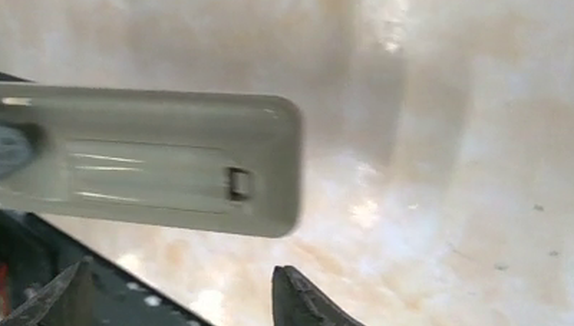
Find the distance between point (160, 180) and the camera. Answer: Maybe 20.0 cm.
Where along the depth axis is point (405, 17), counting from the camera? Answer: 22.6 cm or so.
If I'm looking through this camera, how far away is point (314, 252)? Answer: It's about 27.3 cm away.
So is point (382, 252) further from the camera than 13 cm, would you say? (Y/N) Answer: Y.
